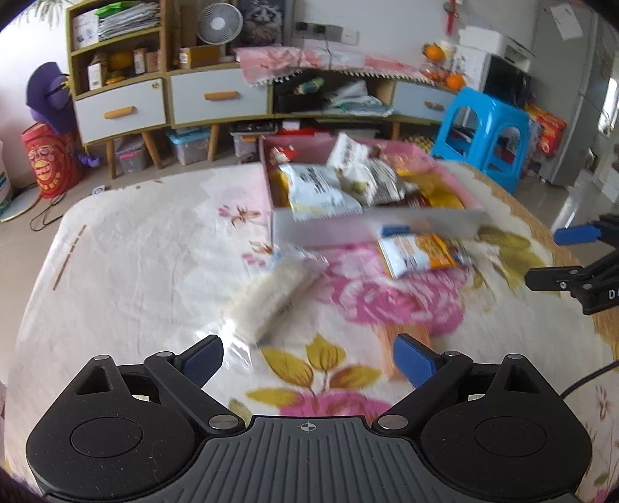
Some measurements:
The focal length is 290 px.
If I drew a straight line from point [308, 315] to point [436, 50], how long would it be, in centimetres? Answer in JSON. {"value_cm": 159}
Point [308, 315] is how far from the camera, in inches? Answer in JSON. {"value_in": 9}
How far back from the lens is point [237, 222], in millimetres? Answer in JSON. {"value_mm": 312}
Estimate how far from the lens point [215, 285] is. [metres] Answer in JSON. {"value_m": 0.25}
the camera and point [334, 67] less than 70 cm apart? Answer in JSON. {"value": false}
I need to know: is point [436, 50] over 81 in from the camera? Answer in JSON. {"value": false}
